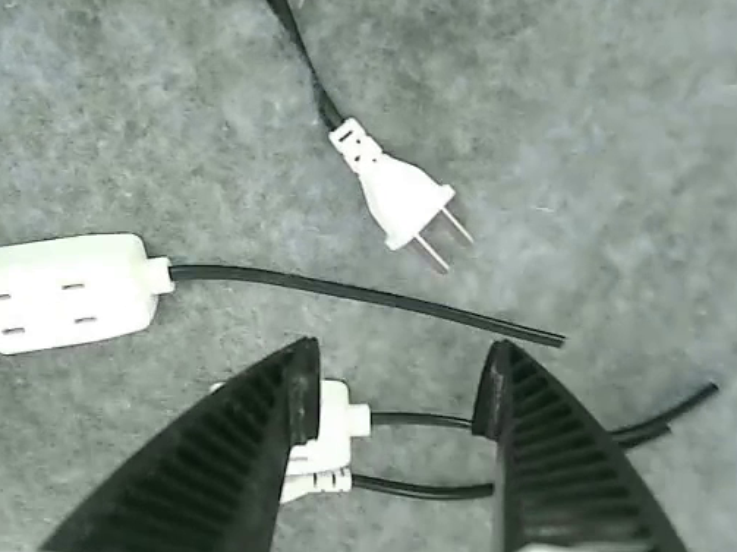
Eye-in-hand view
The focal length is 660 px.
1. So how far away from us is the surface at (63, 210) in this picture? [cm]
Around 20.5 cm
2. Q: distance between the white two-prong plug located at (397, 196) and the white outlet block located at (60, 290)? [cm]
Around 10.2 cm
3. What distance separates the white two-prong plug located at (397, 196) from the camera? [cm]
Around 18.5 cm
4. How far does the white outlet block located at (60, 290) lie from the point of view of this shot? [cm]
Around 19.6 cm
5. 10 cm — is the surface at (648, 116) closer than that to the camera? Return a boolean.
False
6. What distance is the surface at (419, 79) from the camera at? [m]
Around 0.185 m
